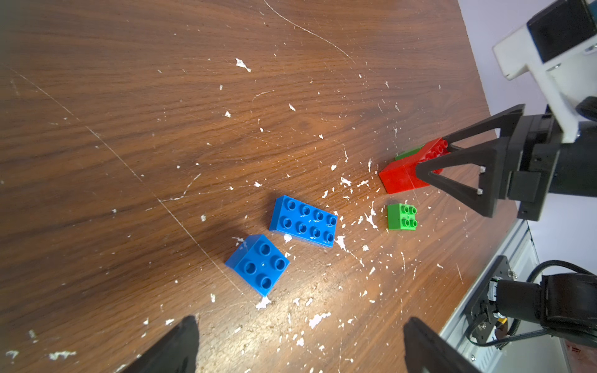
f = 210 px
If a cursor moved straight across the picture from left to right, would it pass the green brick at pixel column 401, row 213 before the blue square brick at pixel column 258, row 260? No
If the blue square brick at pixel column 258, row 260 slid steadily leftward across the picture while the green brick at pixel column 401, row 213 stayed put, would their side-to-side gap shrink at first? No
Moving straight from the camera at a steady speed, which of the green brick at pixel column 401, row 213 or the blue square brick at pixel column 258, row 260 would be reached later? The green brick
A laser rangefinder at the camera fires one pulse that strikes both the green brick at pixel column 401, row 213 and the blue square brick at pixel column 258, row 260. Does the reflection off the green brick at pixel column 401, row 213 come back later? Yes
